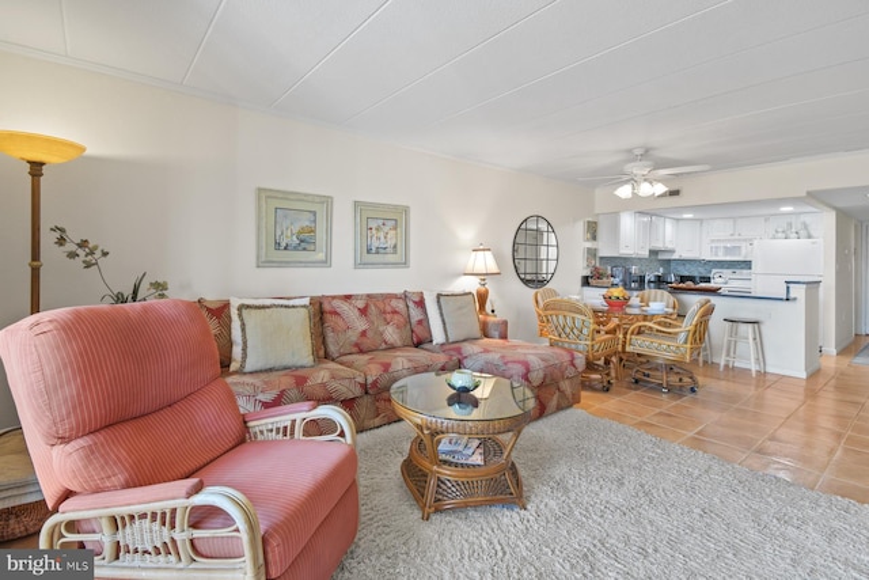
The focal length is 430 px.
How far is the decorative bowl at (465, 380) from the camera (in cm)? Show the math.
Edge pixels: (446, 381), (480, 381)
True size ≈ 18.7 cm
Size in pixels = 480 - 446 = 34 px
Distance from the camera = focal length * true size / size in pixels = 430 * 18.7 / 34 = 236.5 cm
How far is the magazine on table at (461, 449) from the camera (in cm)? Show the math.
Edge pixels: (437, 447), (484, 453)
True size ≈ 24.0 cm
Size in pixels = sqrt((484 - 437)^2 + (453 - 447)^2) = 47 px
Distance from the camera = focal length * true size / size in pixels = 430 * 24.0 / 47 = 219.6 cm
